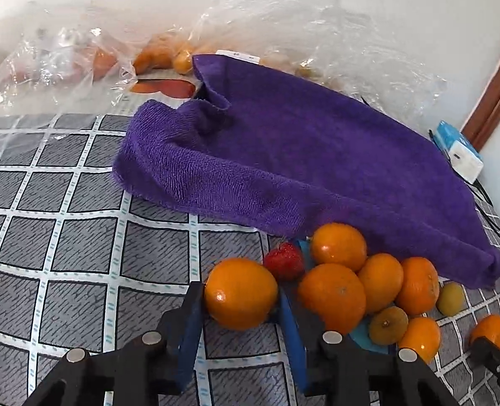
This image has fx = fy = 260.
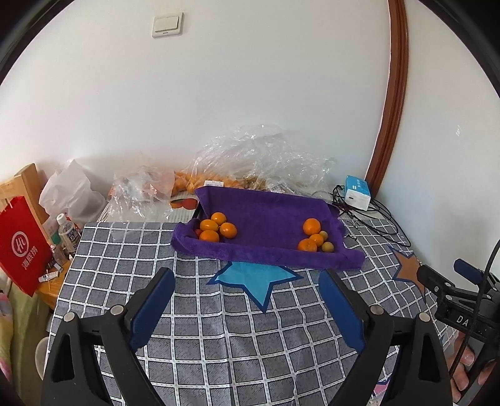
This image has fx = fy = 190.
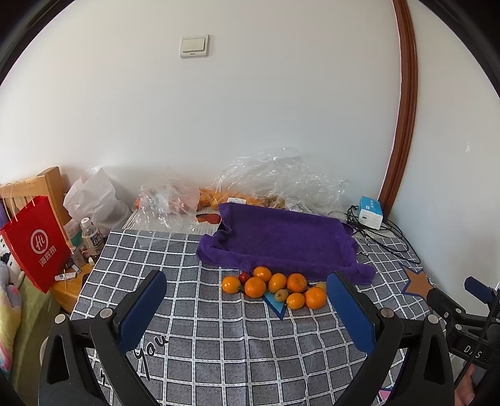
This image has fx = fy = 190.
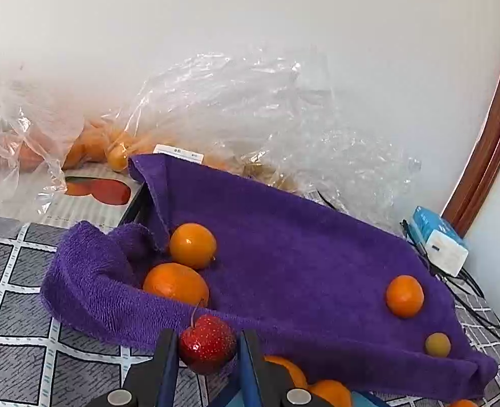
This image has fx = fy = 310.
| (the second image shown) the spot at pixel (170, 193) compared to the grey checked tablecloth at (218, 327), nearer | The grey checked tablecloth at (218, 327). |
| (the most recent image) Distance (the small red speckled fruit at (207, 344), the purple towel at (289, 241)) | 226 millimetres. |
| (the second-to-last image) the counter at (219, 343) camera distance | 244 millimetres. |
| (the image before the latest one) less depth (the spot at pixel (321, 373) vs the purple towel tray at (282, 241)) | The spot at pixel (321, 373). |
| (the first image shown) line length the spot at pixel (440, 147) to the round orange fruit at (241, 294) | 555 millimetres. |
